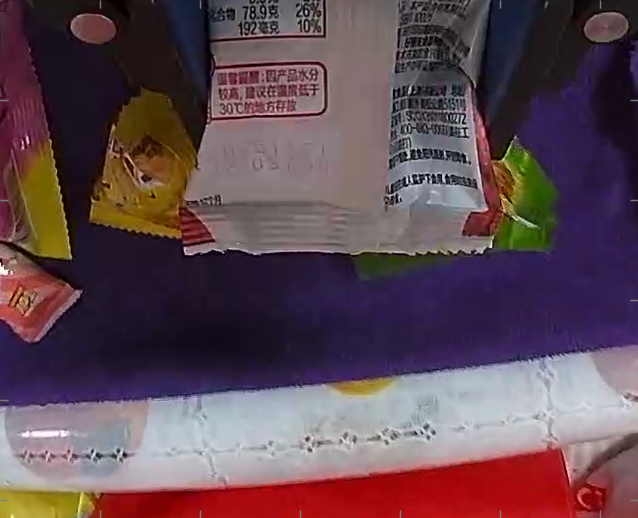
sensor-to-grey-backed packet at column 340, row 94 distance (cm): 9.5
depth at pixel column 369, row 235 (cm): 11.0
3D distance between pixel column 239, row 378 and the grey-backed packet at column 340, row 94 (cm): 13.3
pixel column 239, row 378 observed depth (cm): 20.5
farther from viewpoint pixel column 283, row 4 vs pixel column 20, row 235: pixel column 20, row 235
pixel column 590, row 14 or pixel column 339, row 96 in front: pixel column 590, row 14
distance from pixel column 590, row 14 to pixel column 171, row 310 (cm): 18.7
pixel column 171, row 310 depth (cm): 22.4
